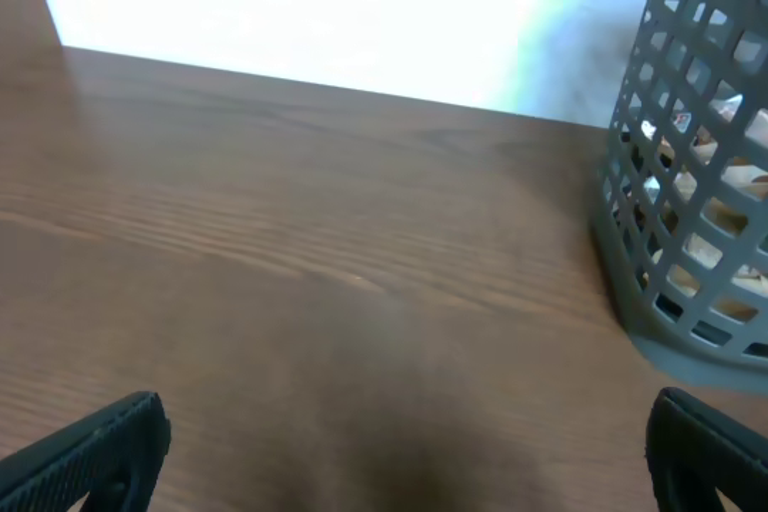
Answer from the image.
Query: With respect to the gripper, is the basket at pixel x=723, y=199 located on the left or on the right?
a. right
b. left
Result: a
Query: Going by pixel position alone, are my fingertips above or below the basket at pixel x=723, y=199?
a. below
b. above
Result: a
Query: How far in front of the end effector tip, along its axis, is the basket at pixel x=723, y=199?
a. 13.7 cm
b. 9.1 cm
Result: a
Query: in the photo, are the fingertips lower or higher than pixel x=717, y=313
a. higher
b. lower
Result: b
